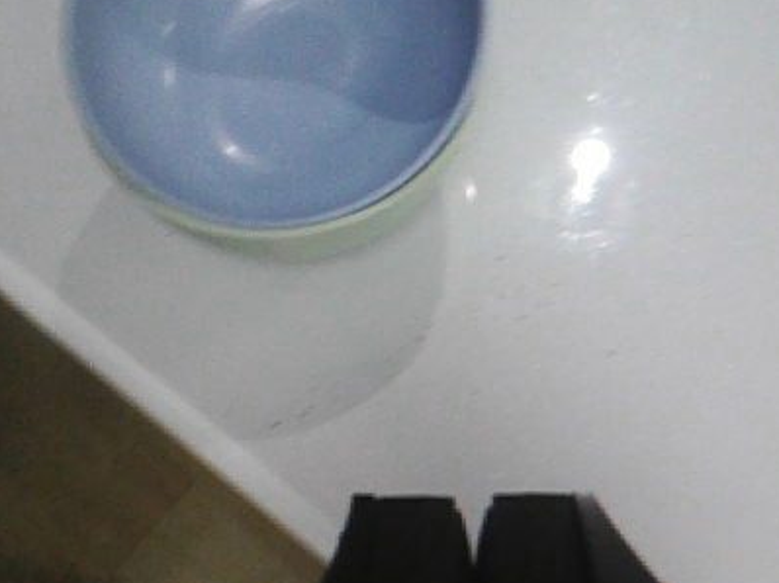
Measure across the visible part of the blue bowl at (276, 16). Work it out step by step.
Actual span ≈ 13.2 cm
Opposite edges: (65, 46), (478, 46)
Span in the image = 478 − 65 = 413 px
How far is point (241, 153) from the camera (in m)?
0.355
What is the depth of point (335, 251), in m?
0.344
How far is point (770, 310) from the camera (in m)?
0.352
